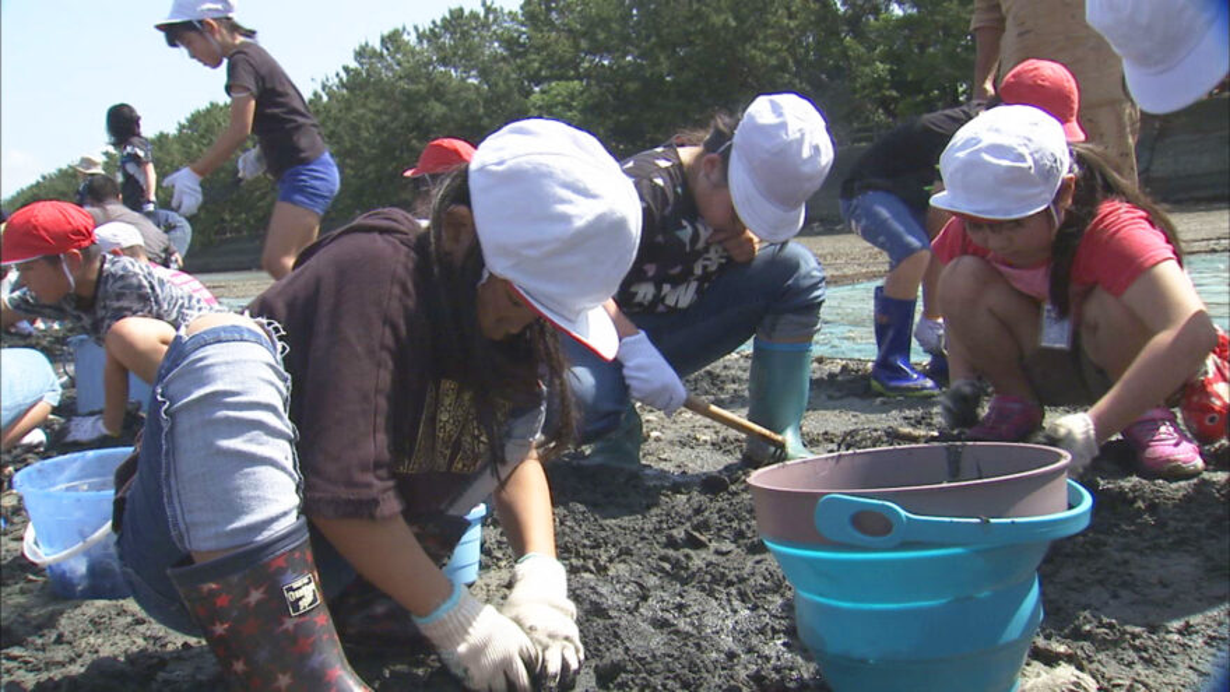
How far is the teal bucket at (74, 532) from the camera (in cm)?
248.2
